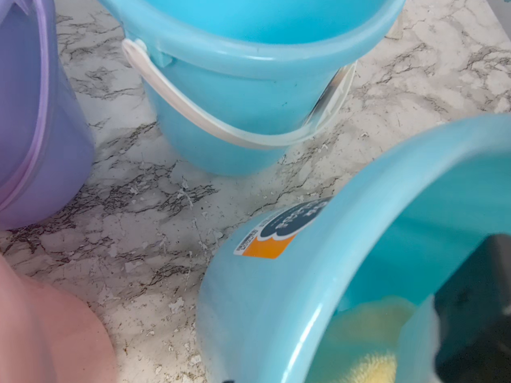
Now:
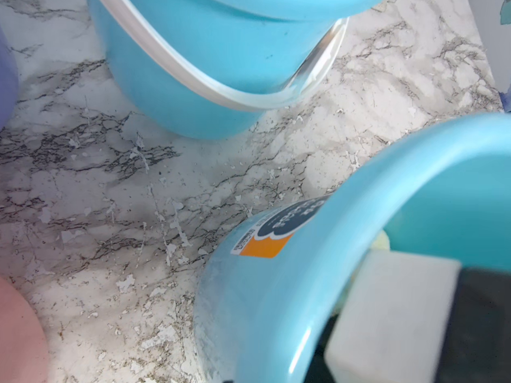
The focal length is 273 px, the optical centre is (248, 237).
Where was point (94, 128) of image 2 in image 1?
[148, 177]
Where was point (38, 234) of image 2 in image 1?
[107, 266]
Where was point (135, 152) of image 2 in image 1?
[181, 193]
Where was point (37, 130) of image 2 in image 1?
[106, 184]
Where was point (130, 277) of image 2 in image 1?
[179, 300]
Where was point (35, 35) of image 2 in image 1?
[105, 112]
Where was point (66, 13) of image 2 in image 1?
[126, 91]
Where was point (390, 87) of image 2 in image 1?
[415, 105]
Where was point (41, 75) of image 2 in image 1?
[109, 141]
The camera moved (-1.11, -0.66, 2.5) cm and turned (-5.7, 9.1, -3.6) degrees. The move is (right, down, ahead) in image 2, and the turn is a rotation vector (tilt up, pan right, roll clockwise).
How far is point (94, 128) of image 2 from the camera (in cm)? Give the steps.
Match in image 1: (148, 177)
Lens distortion: small, but non-square pixels can throw off triangulation
Depth by eye ≈ 24.5 cm
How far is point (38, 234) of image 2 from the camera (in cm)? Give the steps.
Match in image 1: (107, 266)
Lens distortion: small
With the camera's turn undone = (107, 266) rotated by (5.7, -9.1, 3.6) degrees = (47, 229)
Disparity in x = 47 - 38 = 9 px, too small to triangulate
Depth by eye ≈ 22.1 cm
